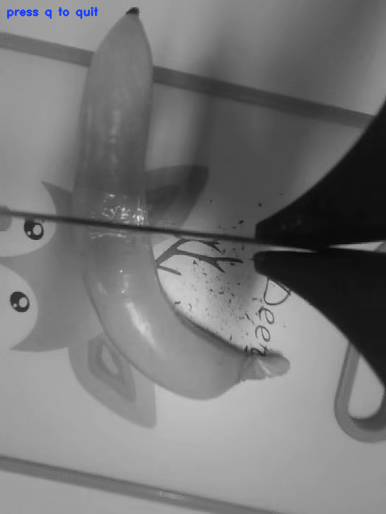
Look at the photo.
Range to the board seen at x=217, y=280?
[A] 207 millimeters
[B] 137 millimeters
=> [A] 207 millimeters
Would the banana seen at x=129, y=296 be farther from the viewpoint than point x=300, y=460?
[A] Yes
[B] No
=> [B] No
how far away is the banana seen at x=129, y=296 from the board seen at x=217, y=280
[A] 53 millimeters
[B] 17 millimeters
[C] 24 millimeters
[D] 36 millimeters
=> [A] 53 millimeters
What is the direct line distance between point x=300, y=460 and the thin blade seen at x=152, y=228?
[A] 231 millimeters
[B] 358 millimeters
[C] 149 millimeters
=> [C] 149 millimeters
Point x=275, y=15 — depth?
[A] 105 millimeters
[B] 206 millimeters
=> [B] 206 millimeters
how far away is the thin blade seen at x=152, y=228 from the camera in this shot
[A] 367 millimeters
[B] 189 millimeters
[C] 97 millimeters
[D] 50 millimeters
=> [B] 189 millimeters
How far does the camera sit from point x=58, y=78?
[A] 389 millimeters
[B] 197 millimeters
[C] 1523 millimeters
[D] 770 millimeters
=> [B] 197 millimeters
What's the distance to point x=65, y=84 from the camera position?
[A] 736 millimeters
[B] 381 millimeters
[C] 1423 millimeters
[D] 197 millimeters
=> [D] 197 millimeters
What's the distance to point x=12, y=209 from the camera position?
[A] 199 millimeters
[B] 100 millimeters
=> [A] 199 millimeters
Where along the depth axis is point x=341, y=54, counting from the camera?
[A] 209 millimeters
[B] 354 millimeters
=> [A] 209 millimeters
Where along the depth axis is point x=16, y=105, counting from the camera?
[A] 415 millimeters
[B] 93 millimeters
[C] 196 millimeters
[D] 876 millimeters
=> [C] 196 millimeters
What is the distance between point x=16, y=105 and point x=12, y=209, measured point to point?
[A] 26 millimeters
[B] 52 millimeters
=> [B] 52 millimeters
